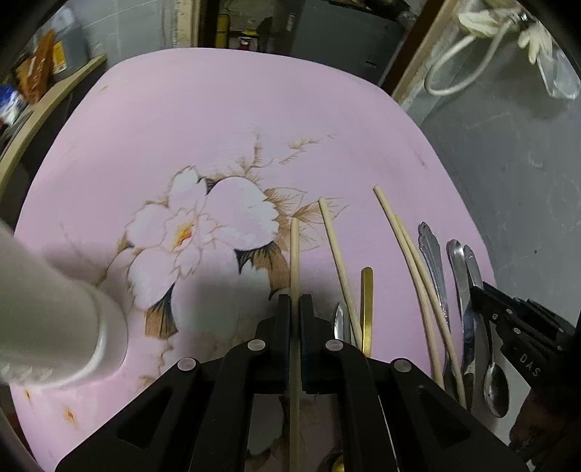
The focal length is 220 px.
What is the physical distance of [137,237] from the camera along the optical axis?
0.114 meters

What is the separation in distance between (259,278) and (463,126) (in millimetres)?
793

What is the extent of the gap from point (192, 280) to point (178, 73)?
251 millimetres

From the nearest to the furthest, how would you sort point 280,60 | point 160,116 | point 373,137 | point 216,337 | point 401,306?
point 216,337, point 401,306, point 160,116, point 373,137, point 280,60

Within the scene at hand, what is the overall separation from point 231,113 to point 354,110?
138 millimetres

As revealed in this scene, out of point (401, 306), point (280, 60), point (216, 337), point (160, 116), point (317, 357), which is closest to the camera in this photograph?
point (317, 357)

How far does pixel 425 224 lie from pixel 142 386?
0.749 feet

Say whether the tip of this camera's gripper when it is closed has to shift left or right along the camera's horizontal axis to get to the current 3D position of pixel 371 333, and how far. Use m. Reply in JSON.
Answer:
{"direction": "right", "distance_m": 0.048}

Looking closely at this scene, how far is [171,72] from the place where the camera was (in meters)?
0.182

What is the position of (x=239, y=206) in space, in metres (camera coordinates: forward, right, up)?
(0.136, -0.033, 0.024)

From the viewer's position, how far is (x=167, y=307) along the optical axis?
0.103 m

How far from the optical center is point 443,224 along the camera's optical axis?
170 mm

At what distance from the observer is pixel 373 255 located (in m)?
0.143

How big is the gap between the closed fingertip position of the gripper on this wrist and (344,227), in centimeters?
6.1

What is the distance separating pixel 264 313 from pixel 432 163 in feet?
0.793

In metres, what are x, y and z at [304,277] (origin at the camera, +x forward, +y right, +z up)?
(0.128, 0.007, -0.019)

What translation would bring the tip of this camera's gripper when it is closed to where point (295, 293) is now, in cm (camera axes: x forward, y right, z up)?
(-0.8, 0.2, 0.8)

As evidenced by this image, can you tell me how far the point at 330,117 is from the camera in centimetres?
19.7

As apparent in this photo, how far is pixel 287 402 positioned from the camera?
3.81 inches

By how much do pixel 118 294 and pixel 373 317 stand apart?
0.508 ft

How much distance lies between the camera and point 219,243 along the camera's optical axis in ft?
0.406

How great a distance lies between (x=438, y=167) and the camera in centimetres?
21.0

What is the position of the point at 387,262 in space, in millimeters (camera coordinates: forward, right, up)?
(143, 66, -12)

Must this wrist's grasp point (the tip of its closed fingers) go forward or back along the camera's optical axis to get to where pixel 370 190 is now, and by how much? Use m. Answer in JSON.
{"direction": "forward", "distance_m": 0.035}

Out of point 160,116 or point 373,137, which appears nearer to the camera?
point 160,116

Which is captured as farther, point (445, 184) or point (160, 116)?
point (445, 184)

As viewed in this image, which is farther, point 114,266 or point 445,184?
point 445,184
